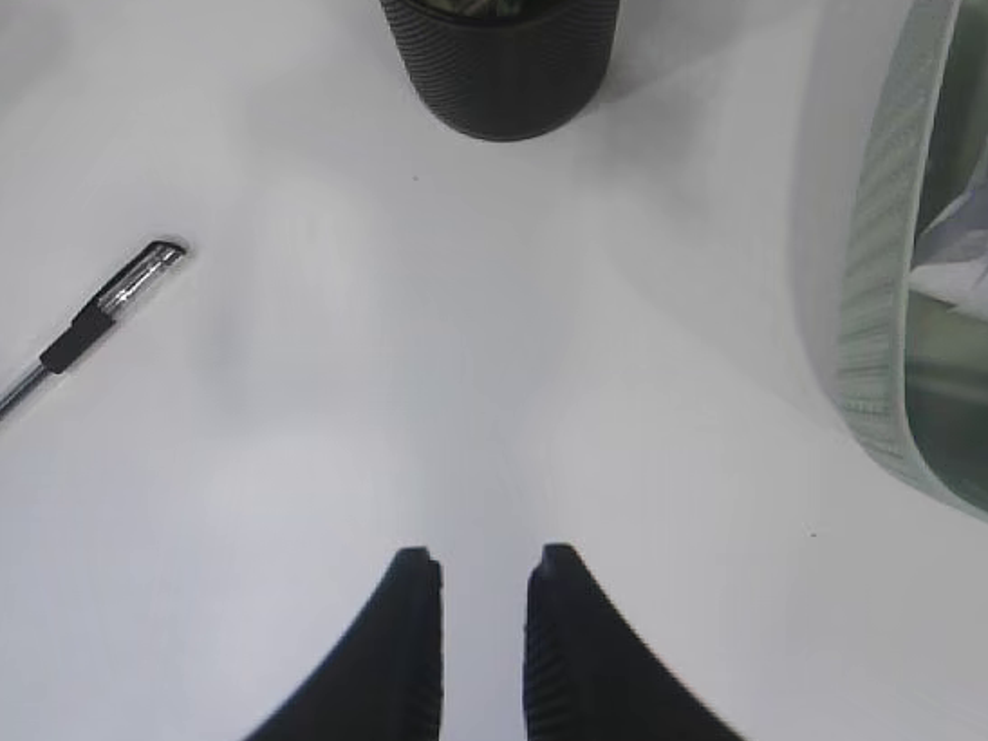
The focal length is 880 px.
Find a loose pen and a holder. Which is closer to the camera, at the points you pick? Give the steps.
Loose pen: at (82, 335), depth: about 34.1 cm
Holder: at (503, 69), depth: about 26.6 cm
Depths: 26.6 < 34.1
Closer to the camera: holder
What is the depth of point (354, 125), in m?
0.338
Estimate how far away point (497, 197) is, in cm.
33.3
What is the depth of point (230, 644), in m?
0.338
